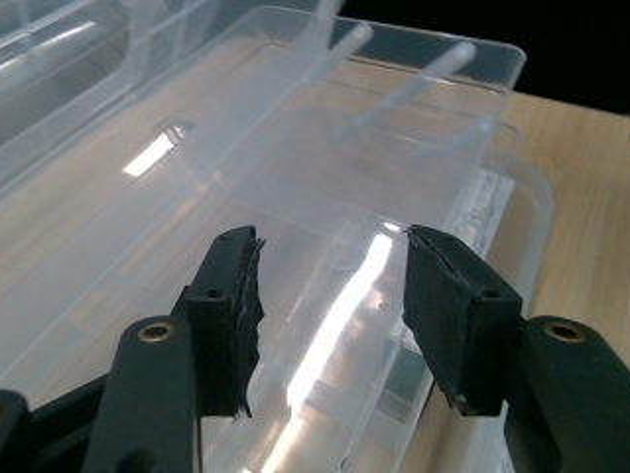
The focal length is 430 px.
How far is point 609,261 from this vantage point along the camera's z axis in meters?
0.310

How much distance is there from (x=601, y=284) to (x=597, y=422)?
0.291m

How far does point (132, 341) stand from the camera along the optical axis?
65 millimetres

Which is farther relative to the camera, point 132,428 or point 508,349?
point 508,349

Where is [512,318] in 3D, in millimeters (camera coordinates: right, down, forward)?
(33, 14, 73)

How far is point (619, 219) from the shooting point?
335 mm

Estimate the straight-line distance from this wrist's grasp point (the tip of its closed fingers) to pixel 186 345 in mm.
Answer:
54

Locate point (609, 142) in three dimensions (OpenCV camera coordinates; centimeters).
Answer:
(26.0, -8.3, 39.3)

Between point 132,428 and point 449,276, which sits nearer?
point 132,428

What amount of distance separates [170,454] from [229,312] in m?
0.028

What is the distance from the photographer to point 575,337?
6.9cm

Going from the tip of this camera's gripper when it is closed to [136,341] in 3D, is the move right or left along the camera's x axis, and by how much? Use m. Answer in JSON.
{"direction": "left", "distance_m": 0.031}

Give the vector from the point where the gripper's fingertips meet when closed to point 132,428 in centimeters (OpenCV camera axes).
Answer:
(-2.5, 1.7, -6.4)

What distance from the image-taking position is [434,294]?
88 mm

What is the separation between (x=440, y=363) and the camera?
8.5cm

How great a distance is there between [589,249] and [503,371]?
0.292 m

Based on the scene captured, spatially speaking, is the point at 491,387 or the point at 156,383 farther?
the point at 491,387

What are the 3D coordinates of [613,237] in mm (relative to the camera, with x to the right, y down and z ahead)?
(217, 1, 324)

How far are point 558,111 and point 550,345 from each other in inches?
17.10

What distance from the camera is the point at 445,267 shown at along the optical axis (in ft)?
0.277

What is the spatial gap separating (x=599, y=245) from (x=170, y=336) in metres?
0.339

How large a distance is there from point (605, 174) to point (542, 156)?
4.9 cm

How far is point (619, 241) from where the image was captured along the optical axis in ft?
1.053

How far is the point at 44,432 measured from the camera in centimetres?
5.9
